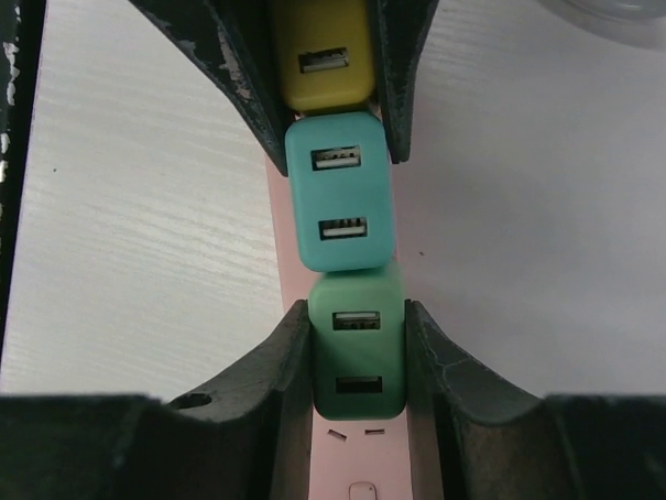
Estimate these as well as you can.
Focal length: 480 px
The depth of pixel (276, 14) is 11.7 cm.
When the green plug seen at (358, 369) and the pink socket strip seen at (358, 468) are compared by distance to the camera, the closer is the green plug.
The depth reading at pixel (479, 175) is 18.7 cm.
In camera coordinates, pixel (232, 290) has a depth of 20.7 cm.
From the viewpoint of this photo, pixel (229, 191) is 20.1 cm away.
